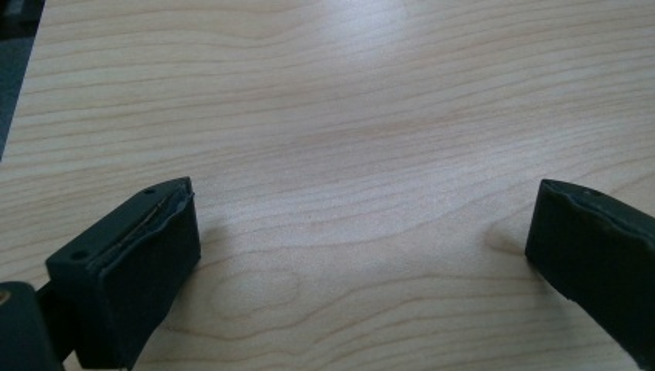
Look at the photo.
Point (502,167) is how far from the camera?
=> about 4.2 inches
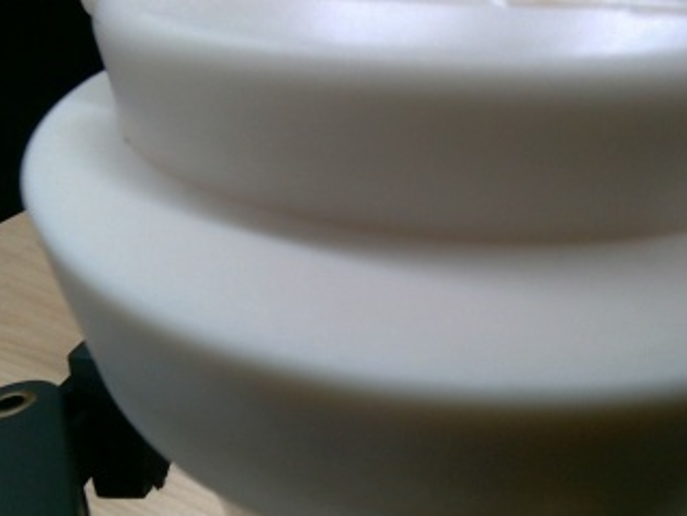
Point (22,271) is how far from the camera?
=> about 17.5 inches
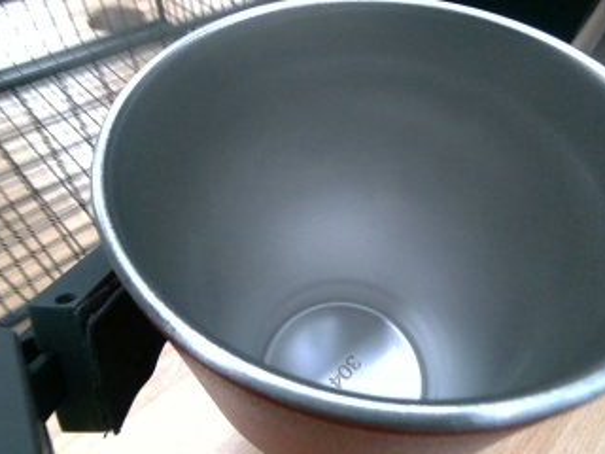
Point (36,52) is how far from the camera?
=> about 13.0 inches
